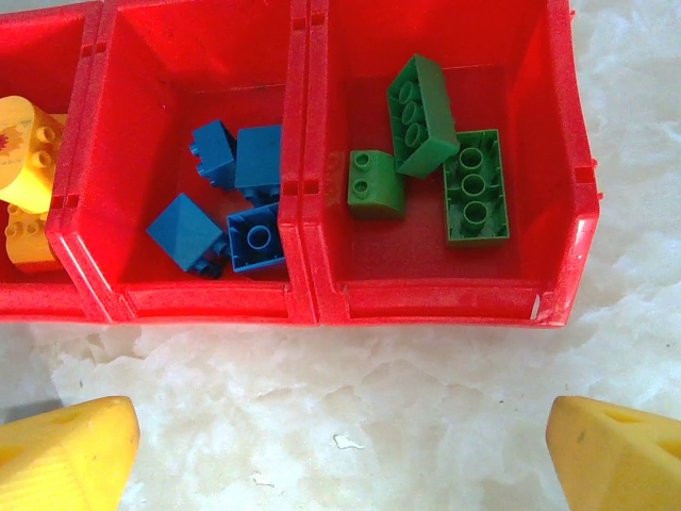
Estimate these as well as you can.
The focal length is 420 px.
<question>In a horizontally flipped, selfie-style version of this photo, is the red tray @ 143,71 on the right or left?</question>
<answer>right</answer>
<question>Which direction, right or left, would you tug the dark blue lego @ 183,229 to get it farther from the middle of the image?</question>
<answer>left</answer>
